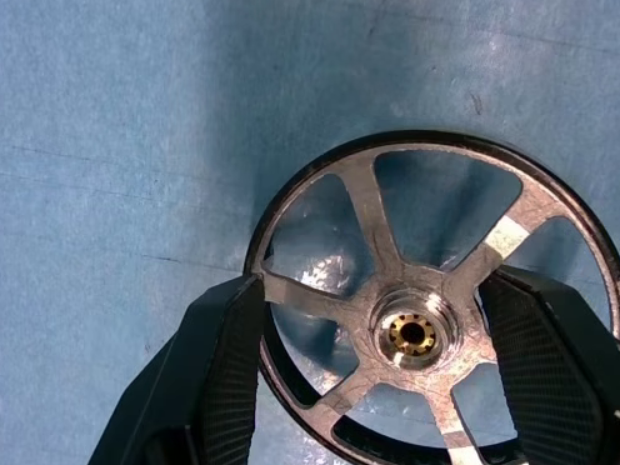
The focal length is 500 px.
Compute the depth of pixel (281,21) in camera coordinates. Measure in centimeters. 10.8 centimeters.
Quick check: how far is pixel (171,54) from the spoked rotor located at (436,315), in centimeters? 8.3 centimeters.
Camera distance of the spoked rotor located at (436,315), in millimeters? 102 millimeters.
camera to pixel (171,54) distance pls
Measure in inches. 4.4 inches.
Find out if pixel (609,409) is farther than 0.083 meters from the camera No.
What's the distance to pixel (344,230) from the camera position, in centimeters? 12.2 centimeters.
